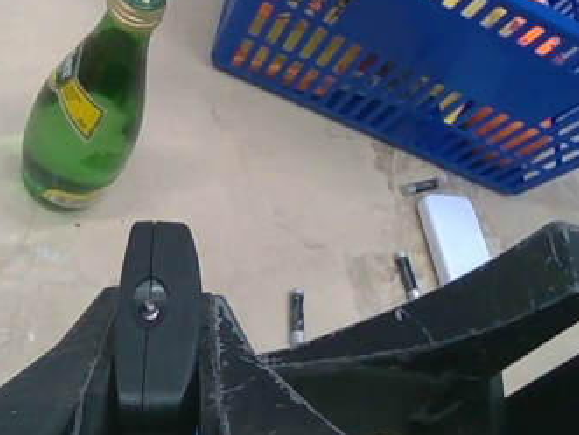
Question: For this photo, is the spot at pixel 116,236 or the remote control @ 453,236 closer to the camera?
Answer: spot at pixel 116,236

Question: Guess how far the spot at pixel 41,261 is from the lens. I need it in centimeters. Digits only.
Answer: 43.0

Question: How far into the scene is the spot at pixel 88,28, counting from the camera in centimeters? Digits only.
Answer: 53.7

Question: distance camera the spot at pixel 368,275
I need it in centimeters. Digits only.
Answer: 55.7

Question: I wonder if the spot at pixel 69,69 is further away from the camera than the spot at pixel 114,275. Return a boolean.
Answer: false

